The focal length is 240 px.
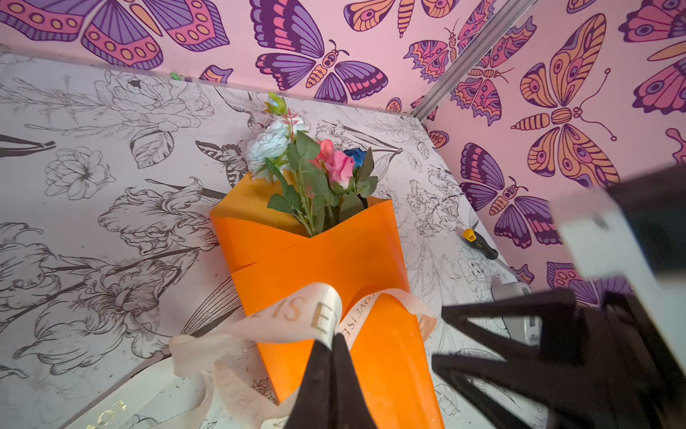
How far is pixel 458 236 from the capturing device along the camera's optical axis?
0.547 m

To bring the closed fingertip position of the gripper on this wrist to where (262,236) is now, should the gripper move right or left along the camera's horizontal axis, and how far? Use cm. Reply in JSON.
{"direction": "left", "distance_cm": 7.2}

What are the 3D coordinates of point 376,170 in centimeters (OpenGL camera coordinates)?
(10.0, 7.9, -51.9)

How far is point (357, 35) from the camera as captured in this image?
491 millimetres

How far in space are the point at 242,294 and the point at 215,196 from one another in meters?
0.153

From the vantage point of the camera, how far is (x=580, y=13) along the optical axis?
0.490 m

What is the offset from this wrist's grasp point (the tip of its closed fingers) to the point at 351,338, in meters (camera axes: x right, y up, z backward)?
(0.027, -0.089, -0.184)

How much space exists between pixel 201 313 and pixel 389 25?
0.585m

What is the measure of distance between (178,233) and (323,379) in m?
0.275

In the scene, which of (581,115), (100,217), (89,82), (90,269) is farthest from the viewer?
(581,115)

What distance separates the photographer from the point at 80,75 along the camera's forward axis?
1.039ft

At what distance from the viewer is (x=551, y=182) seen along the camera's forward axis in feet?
1.818

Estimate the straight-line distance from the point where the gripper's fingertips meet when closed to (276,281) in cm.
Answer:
16.9

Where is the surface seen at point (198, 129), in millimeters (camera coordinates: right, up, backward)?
(-196, 112, -362)

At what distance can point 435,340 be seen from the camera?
38.0 centimetres

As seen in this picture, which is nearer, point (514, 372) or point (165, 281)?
point (514, 372)

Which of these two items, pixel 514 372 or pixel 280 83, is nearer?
pixel 514 372

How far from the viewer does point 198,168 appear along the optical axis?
33.2 cm

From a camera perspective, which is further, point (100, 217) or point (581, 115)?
point (581, 115)

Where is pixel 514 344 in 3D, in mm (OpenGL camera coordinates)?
(138, -94, -178)

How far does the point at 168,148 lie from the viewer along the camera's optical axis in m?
0.326

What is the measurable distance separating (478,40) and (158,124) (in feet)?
2.450

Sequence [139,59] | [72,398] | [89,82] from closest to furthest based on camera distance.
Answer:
[72,398] < [89,82] < [139,59]

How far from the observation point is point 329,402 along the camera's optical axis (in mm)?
65

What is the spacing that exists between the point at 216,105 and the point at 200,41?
0.096 meters

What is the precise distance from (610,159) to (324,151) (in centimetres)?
57.6

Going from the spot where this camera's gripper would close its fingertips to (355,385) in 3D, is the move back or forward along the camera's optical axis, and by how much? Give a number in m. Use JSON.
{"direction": "back", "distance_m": 0.027}
